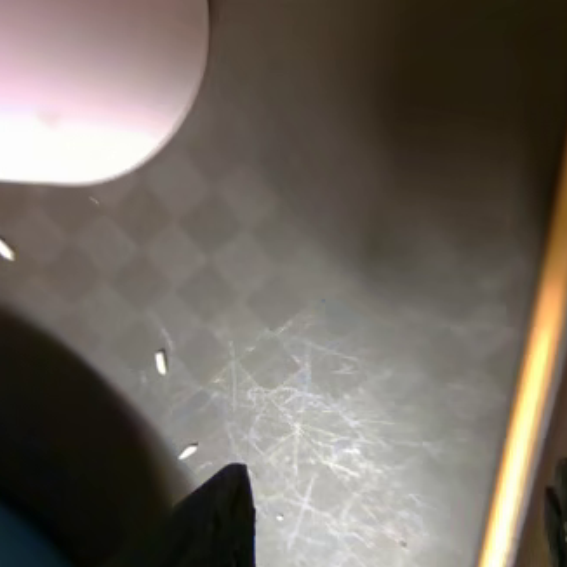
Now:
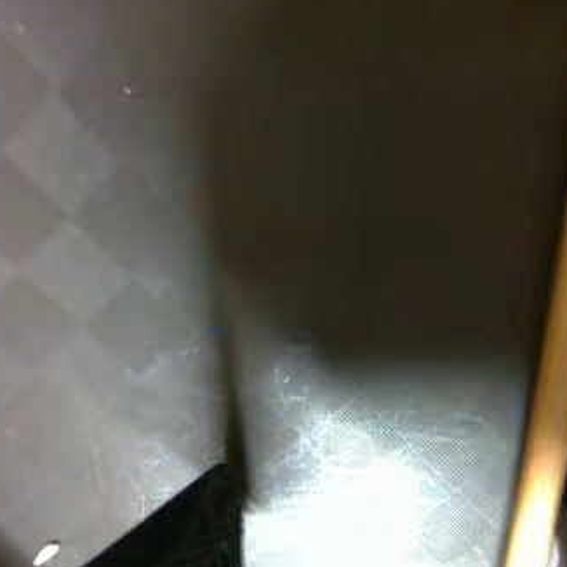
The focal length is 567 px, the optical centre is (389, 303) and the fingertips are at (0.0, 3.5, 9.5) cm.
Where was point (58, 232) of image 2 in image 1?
[240, 235]
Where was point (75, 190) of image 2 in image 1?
[254, 215]
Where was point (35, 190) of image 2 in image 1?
[231, 212]
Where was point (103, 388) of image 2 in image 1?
[247, 339]
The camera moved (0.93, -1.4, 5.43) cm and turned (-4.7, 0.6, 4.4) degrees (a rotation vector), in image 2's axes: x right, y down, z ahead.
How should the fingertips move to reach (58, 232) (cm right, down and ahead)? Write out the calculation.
Match in image 1: (240, 235)
Lens distortion: small
Without the rotation = (240, 235) rotated by (4.7, -0.6, -4.4) degrees = (225, 199)
Shift in x = 225 - 58 = 167 px
Pixels from centre = 225 - 389 = -164 px
Depth = (focal length · move right - pixels from centre · move ahead) / shift = (567 · 0.93 - (-164) · 5.43) / 167 = (527.31 - (-890.52)) / 167 = 1417.83 / 167 = 8.5 cm
Right of the camera = (x - centre x) · depth / focal length = (58 - 389) · 8.5 / 567 = -5.0 cm
Down from the camera = (y - centre y) · depth / focal length = (232 - 303) · 8.5 / 567 = -1.1 cm
Offset = (right, down, depth) - fingertips = (-5.0, -1.1, 8.5) - (0.0, 3.5, 9.5) = (-5.0, -4.6, -1.0) cm
Between the fingers? no
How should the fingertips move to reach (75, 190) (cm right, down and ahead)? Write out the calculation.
Match in image 1: (254, 215)
Lens distortion: small
Without the rotation = (254, 215) rotated by (4.7, -0.6, -4.4) degrees = (237, 178)
Shift in x = 237 - 75 = 162 px
Pixels from centre = 237 - 389 = -152 px
Depth = (focal length · move right - pixels from centre · move ahead) / shift = (567 · 0.93 - (-152) · 5.43) / 162 = (527.31 - (-825.36)) / 162 = 1352.67 / 162 = 8.3 cm
Right of the camera = (x - centre x) · depth / focal length = (75 - 389) · 8.3 / 567 = -4.6 cm
Down from the camera = (y - centre y) · depth / focal length = (190 - 303) · 8.3 / 567 = -1.7 cm
Offset = (right, down, depth) - fingertips = (-4.6, -1.7, 8.3) - (0.0, 3.5, 9.5) = (-4.6, -5.2, -1.2) cm
Between the fingers? no
